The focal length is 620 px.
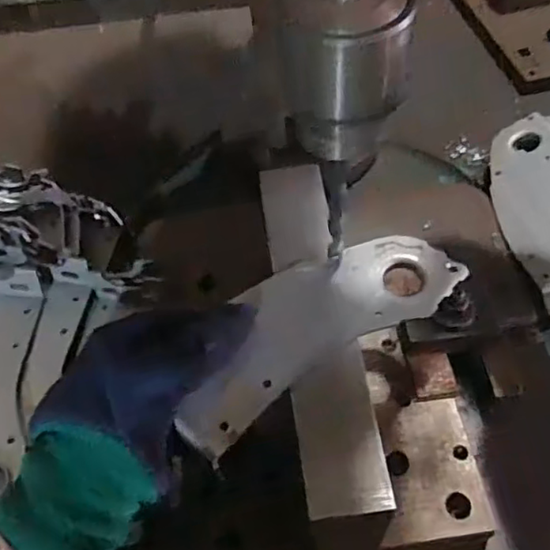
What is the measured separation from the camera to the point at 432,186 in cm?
55.5

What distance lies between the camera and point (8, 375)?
0.432m

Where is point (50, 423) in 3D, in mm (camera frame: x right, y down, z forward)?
(-104, 69, 291)

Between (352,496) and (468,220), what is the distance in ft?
1.006

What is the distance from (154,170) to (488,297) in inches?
15.77

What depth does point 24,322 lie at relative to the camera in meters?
0.454

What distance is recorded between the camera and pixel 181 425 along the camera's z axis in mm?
307

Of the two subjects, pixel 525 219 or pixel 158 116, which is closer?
pixel 525 219

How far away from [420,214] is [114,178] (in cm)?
35.7

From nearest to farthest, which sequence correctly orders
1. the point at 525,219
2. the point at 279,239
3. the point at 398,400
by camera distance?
the point at 279,239 < the point at 398,400 < the point at 525,219

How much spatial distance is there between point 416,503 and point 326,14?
0.932 feet

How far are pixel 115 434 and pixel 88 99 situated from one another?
0.533 m

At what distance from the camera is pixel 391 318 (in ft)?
1.104

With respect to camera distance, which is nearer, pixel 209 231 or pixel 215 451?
pixel 215 451

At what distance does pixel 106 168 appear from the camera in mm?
710

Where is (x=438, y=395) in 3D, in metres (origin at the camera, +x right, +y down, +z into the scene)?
(0.106, 0.078, 0.406)

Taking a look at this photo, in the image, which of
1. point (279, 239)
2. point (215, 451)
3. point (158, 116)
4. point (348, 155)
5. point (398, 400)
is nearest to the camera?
point (348, 155)

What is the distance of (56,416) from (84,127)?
49.0cm

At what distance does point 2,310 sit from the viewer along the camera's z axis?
0.454 m

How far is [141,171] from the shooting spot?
2.333 ft

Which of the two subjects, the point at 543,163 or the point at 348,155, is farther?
the point at 543,163

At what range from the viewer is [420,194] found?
55.5cm

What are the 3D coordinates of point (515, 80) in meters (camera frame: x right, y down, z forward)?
(0.272, -0.220, 0.702)
